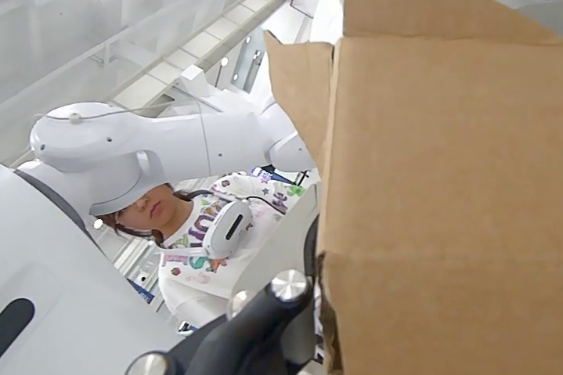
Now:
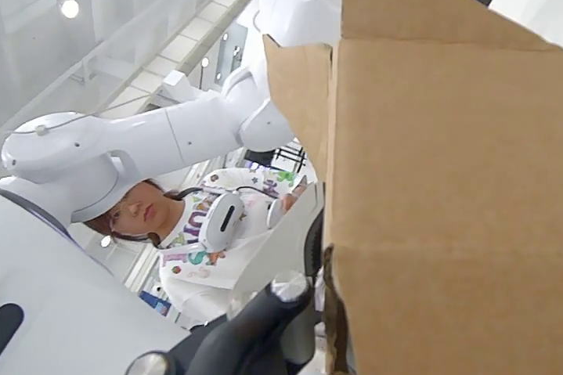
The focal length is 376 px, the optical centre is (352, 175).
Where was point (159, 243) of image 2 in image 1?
[162, 242]
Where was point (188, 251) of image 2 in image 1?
[190, 254]
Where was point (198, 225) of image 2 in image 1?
[204, 229]
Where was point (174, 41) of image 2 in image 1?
[197, 37]
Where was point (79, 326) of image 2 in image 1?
[87, 329]
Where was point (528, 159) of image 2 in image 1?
moved
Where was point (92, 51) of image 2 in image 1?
[115, 34]
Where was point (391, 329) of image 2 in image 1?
moved
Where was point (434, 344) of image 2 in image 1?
moved
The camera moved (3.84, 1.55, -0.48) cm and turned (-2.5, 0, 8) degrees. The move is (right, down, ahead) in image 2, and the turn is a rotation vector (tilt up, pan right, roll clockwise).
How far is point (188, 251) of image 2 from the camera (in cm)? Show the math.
Same point in image 1: (190, 254)
Lens distortion: small
Corrected for the turn = (190, 254) rotated by (2.5, 0, -8) degrees = (203, 259)
Disparity in x = 203 - 188 = 15 px
Pixels from centre = 203 - 352 = -149 px
Depth = (focal length * move right - pixels from centre * move ahead) / disparity = (376 * 3.84 - (-149) * (-0.48)) / 15 = (1443.84 - 71.52) / 15 = 1372.32 / 15 = 91.5 cm
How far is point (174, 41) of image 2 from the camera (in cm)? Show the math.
Same point in image 1: (197, 37)
Lens distortion: small
Corrected for the turn = (197, 37) rotated by (2.5, 0, -8) degrees = (175, 42)
Disparity in x = 175 - 174 = 1 px, too small to triangulate
Depth ≈ 601.9 cm
